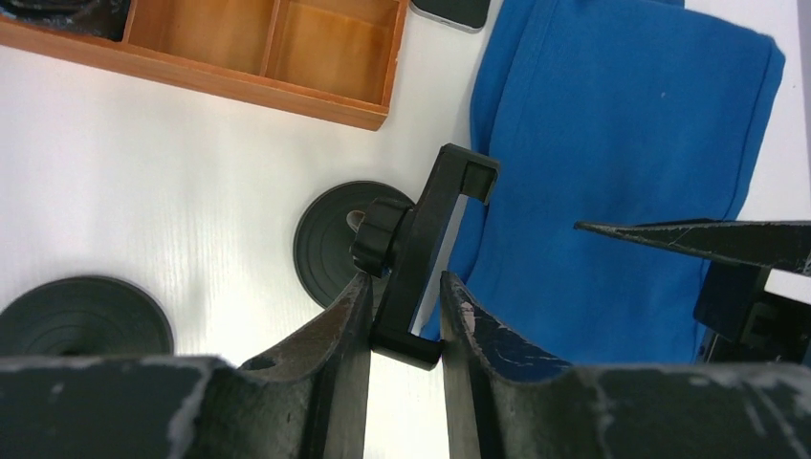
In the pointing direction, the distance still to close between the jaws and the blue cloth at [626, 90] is 23.8 cm.
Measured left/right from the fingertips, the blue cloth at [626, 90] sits 19.0 cm to the right.
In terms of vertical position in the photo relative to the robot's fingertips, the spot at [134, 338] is further down.
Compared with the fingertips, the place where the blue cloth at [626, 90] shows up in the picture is higher.
